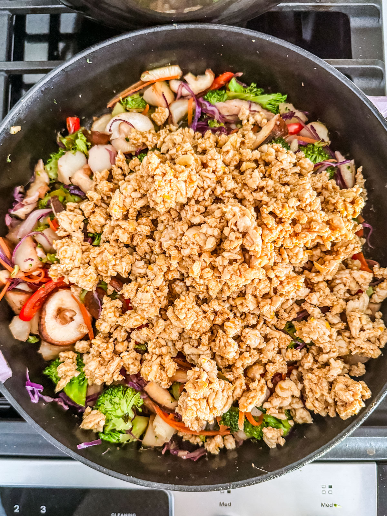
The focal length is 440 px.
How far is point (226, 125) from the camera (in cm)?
33.8
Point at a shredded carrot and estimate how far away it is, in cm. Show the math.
Pixel: (184, 428)
Edge pixels: (153, 407), (225, 435)
Apparent span = sqrt((225 - 153)**2 + (435 - 407)**2) = 77 px
Actual span ~ 5.4 cm
Depth = focal length * actual span / apparent span = 440 * 5.4 / 77 = 30.9 cm
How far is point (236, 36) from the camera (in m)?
0.306
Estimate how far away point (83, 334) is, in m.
0.322
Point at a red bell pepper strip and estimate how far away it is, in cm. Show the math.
Pixel: (39, 299)
Edge pixels: (20, 318), (61, 277)
Apparent span = sqrt((61 - 20)**2 + (318 - 277)**2) = 58 px
Actual span ~ 4.2 cm
Depth = focal length * actual span / apparent span = 440 * 4.2 / 58 = 31.9 cm
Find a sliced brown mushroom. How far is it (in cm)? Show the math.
Pixel: (62, 319)
Edge pixels: (60, 289), (63, 345)
Apparent span = sqrt((63 - 60)**2 + (345 - 289)**2) = 56 px
Actual span ~ 4.1 cm
Depth = focal length * actual span / apparent span = 440 * 4.1 / 56 = 32.2 cm
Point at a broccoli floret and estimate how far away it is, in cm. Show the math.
Pixel: (252, 428)
Edge pixels: (220, 420), (291, 427)
Apparent span = sqrt((291 - 220)**2 + (427 - 420)**2) = 71 px
Actual span ~ 5.0 cm
Depth = focal length * actual span / apparent span = 440 * 5.0 / 71 = 31.0 cm
